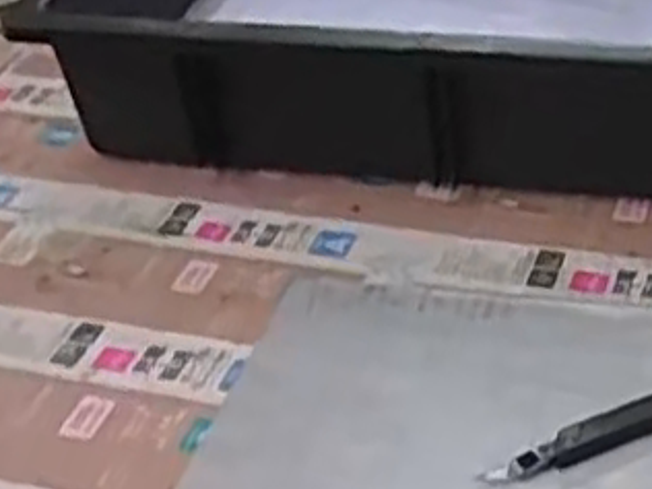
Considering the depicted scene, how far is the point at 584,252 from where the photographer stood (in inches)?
22.49

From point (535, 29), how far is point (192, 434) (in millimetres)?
375

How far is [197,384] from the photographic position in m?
0.545

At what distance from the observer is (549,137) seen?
23.06 inches

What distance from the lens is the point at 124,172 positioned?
0.677 meters

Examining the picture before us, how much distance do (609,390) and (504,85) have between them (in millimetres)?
155

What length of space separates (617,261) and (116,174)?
27.2 cm

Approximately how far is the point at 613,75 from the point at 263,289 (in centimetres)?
18.8

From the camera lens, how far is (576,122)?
1.874ft

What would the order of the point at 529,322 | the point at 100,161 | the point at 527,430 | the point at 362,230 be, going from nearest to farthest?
the point at 527,430 < the point at 529,322 < the point at 362,230 < the point at 100,161

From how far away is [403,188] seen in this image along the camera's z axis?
0.632 metres

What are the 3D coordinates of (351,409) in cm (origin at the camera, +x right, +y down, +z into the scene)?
(1.1, 6.7, 51.7)

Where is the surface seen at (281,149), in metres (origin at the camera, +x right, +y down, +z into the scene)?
(-0.022, -0.049, 0.652)

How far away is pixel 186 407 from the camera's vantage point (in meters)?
0.533

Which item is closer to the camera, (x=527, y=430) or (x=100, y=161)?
(x=527, y=430)

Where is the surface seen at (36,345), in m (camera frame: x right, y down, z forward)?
(-0.129, 0.045, 0.585)

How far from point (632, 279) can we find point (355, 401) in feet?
0.458

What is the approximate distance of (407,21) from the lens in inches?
31.77

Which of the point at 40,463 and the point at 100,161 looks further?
the point at 100,161

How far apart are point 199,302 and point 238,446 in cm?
9.8

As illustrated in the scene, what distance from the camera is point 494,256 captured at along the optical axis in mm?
587

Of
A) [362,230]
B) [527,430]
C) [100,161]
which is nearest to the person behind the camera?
[527,430]
